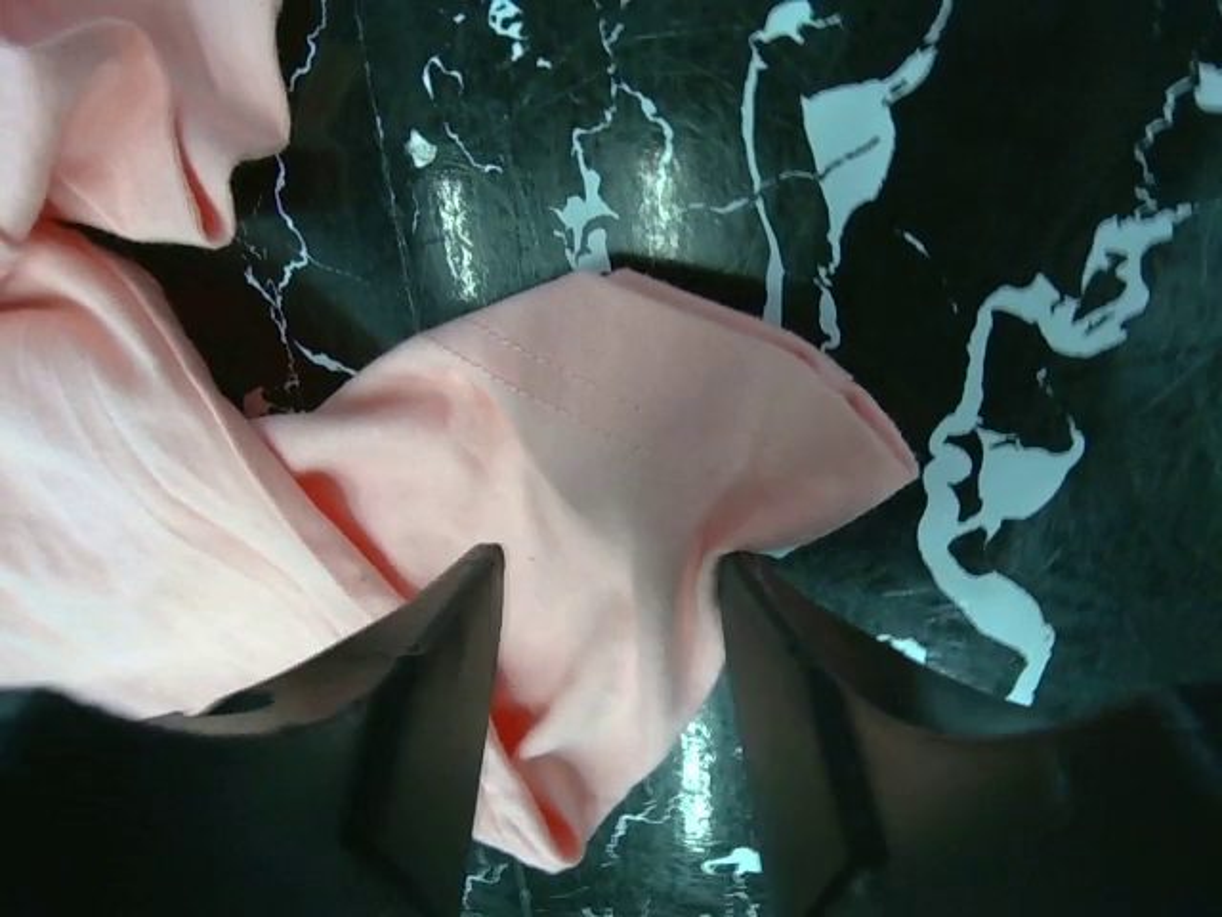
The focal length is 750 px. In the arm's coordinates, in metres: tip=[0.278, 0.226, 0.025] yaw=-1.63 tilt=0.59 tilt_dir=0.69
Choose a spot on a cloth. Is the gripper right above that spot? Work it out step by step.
Cloth: at (617, 428)
Spot straight below the gripper: (611, 562)
Error right in the picture ≈ 0.000 m
Error up in the picture ≈ 0.028 m
Picture right, in the arm's axes = (cos(yaw), sin(yaw)) = (cos(-1.63), sin(-1.63)) = (-0.059, -0.998)
Picture up, in the arm's axes = (-sin(yaw), cos(yaw)) = (0.998, -0.059)
Move = error right × picture right + error up × picture up = 0.000 × (-0.059, -0.998) + 0.028 × (0.998, -0.059) = (0.028, -0.002) m
Target = tip + move = (0.278, 0.226) + (0.028, -0.002) = (0.306, 0.224) m
Length of the move = √(0.028² + (-0.002)²) = 0.028 m
Lined up (within 0.02 m)? 0.028 ≥ 0.02, so no
